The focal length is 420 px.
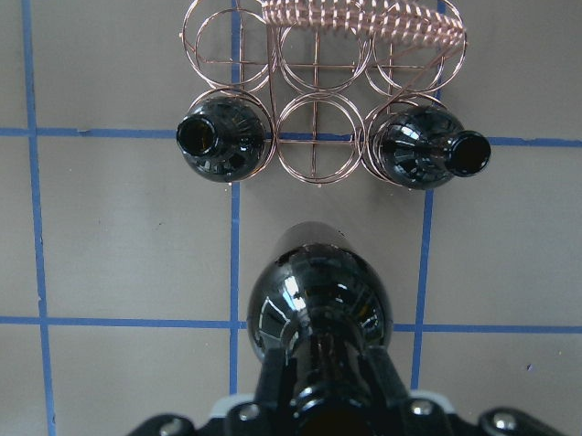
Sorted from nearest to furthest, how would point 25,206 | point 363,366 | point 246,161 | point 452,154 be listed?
point 363,366 → point 452,154 → point 246,161 → point 25,206

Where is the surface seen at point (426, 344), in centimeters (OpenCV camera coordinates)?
(17.8, 16.5, 55.2)

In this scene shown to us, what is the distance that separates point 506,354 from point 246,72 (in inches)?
19.27

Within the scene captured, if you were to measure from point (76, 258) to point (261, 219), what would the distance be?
0.782 feet

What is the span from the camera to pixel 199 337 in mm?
552

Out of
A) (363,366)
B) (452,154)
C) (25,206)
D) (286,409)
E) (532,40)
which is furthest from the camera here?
(25,206)

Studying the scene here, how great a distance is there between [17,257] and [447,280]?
54.4cm

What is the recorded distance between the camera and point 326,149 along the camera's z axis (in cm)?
51.1

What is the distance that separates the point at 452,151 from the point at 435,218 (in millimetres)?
279

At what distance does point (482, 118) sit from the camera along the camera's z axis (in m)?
0.51

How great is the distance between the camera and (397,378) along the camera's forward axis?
12.9cm

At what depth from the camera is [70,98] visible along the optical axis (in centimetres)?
50.4

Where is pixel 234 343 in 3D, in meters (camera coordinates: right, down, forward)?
(-0.073, 0.163, 0.553)

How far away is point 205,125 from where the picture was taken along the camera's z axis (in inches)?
10.11

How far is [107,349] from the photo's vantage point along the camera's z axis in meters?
0.56

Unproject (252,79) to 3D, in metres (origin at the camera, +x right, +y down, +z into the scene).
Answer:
(-0.046, -0.163, 0.497)

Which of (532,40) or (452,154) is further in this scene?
(532,40)

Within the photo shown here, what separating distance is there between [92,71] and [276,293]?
0.43 metres

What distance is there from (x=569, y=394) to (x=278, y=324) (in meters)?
0.57

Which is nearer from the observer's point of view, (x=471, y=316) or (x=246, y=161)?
(x=246, y=161)

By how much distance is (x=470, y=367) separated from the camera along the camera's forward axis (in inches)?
21.91

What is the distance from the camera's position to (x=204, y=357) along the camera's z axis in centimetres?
55.6

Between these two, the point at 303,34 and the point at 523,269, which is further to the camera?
the point at 523,269
